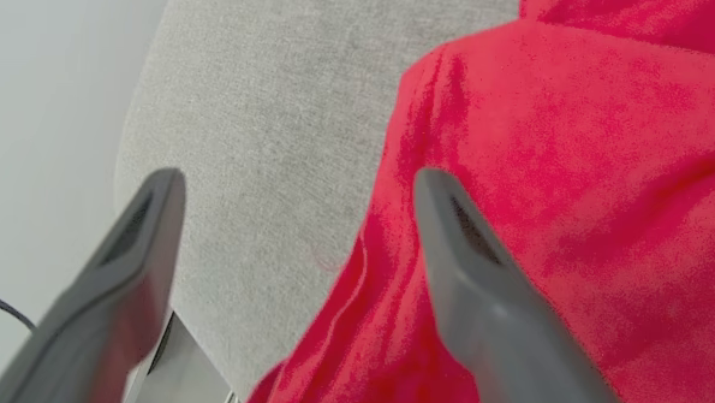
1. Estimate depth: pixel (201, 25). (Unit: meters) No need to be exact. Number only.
0.37
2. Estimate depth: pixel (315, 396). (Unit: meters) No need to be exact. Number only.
0.16
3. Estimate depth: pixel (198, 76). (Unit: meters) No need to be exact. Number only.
0.35
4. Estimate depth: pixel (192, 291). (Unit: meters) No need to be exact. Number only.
0.29
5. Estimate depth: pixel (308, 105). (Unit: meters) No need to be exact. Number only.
0.25
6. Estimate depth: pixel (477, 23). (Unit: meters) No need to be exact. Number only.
0.19
